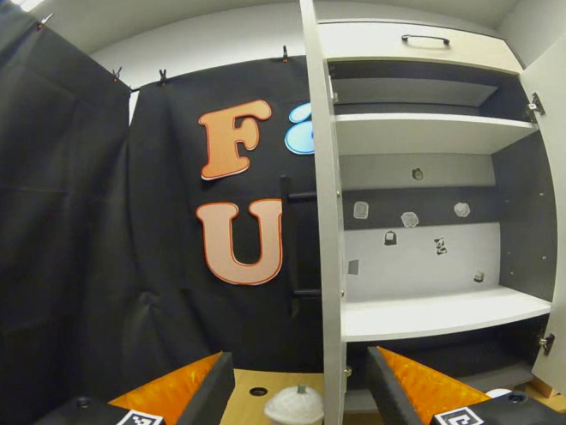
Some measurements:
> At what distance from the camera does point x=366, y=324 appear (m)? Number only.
0.516
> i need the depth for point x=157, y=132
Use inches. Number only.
46.1
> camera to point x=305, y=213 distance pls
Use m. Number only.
1.003
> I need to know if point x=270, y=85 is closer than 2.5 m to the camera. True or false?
true
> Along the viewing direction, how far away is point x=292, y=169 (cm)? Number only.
103.8
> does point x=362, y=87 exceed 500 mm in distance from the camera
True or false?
true
